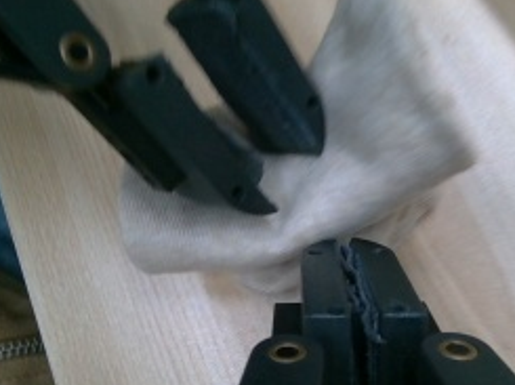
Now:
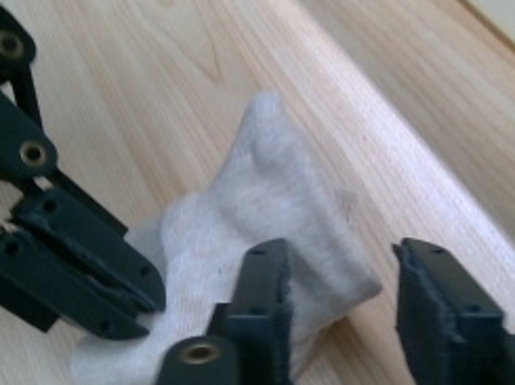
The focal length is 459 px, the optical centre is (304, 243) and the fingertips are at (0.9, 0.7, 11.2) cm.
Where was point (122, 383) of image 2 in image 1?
[184, 261]
